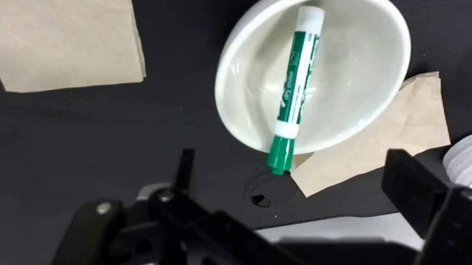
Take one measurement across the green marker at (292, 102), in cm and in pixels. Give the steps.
Real size: about 11.6 cm
Endpoints: (277, 174), (313, 7)
Size in the image = sqrt((313 - 277)^2 + (174 - 7)^2) = 171 px
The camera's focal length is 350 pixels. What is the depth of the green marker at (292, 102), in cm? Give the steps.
Distance = focal length * real size / size in the image = 350 * 11.6 / 171 = 23.7 cm
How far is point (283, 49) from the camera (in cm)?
27.0
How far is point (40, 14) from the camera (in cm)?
23.1
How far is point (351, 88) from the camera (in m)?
0.265
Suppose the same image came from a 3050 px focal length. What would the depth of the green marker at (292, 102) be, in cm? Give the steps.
Distance = focal length * real size / size in the image = 3050 * 11.6 / 171 = 206.9 cm
